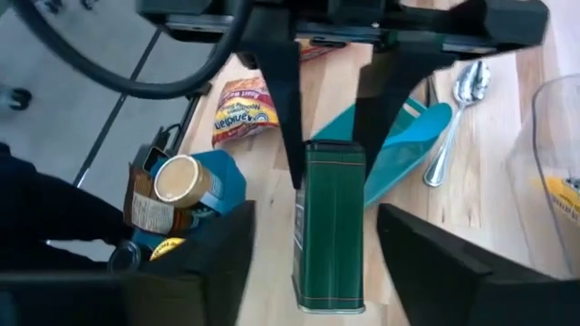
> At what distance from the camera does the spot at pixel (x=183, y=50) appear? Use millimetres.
The picture puts the spot at pixel (x=183, y=50) at a depth of 2031 millimeters.
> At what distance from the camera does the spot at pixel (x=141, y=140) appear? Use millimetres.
In camera coordinates, the spot at pixel (x=141, y=140) has a depth of 1745 millimeters.
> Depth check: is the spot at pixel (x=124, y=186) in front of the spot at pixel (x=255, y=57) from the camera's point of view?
no
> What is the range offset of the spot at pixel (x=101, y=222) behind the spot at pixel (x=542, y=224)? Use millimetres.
Depth-wise, the spot at pixel (x=101, y=222) exceeds the spot at pixel (x=542, y=224) by 659 millimeters.
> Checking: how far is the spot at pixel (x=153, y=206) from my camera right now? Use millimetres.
The range from the camera to the spot at pixel (x=153, y=206) is 368 millimeters.
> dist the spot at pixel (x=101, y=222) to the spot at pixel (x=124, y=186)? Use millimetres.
The vector from the spot at pixel (x=101, y=222) to the spot at pixel (x=124, y=186) has a length of 726 millimeters.
